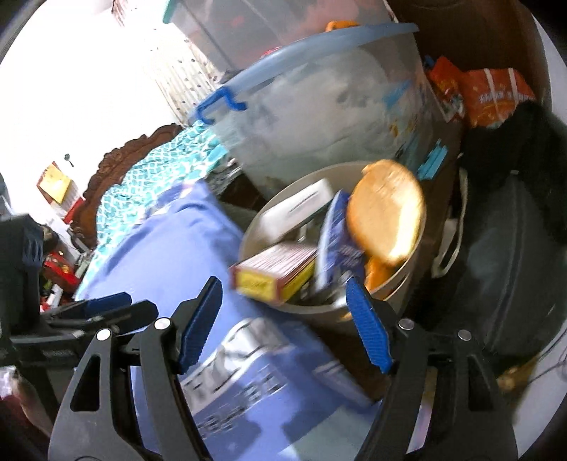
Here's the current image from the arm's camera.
Roughly how much farther back than the surface at (312,276) is the surface at (140,131)? No need to be exact.
=> That's about 169 centimetres.
Compared with the surface at (339,206), is the surface at (240,339) farther from the camera? Yes or no?
=> no
Has the surface at (313,260) got more than 35 centimetres of space between it and the camera? Yes or no?
=> no
quick check: the surface at (301,148) or the surface at (336,61) closer to cam?
=> Going with the surface at (336,61).
